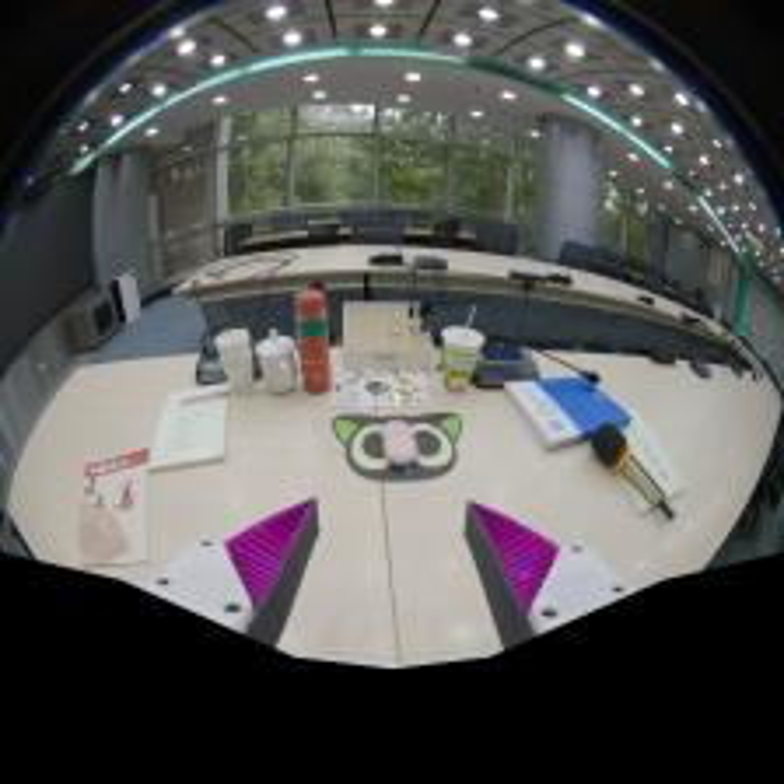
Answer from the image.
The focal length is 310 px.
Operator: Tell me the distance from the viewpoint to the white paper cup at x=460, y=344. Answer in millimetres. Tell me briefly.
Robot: Roughly 606mm from the viewpoint.
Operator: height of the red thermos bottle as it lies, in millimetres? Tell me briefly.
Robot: It's 215mm tall.
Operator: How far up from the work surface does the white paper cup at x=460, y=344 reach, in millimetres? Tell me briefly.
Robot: I'd say 135mm.
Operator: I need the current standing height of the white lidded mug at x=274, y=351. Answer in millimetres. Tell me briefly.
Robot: Its top is 124mm up.
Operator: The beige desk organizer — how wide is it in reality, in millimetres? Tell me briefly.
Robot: Probably around 214mm.
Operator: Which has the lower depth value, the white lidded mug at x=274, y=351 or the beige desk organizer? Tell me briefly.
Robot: That would be the white lidded mug.
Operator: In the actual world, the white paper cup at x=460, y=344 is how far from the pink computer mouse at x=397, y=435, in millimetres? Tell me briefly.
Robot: I'd say 227mm.
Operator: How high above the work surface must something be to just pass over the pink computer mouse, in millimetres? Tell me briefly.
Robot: It reaches 29mm.
